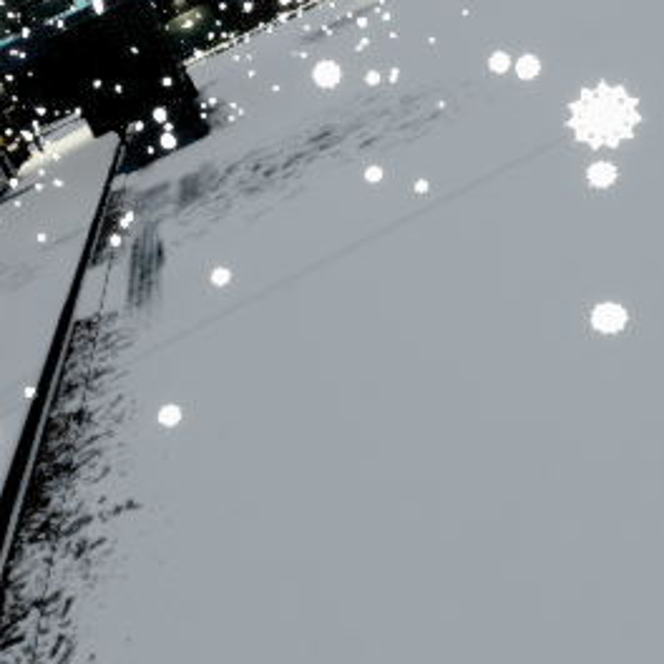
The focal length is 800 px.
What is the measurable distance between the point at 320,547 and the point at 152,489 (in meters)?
1.80

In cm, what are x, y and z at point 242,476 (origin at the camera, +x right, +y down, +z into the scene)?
(-59, 90, 549)

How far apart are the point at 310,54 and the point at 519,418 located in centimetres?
2544

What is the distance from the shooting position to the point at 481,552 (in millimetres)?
4017

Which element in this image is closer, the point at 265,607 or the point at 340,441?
the point at 265,607

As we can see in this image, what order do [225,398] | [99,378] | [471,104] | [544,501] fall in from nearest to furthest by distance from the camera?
[544,501] → [225,398] → [99,378] → [471,104]

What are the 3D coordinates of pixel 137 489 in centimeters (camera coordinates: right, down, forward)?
(-139, 106, 597)

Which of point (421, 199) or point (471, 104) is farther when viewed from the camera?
point (471, 104)

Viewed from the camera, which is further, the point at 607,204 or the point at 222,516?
the point at 607,204

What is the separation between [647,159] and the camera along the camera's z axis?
7.02 metres

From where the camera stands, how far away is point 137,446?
654cm

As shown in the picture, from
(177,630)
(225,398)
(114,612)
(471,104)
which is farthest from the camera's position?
(471,104)

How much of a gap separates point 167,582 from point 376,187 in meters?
6.16

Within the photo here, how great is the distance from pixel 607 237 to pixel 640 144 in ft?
6.04

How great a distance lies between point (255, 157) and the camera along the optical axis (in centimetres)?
1507

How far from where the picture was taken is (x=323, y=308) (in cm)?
732

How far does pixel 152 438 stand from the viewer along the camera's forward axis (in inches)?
258

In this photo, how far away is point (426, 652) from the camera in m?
3.66

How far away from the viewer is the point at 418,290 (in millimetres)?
6764

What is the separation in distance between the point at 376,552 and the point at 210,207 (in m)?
9.44

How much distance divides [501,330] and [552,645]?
252 centimetres

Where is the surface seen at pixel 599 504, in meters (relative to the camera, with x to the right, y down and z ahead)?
(1.24, 0.76, 3.94)

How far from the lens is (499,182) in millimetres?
8138
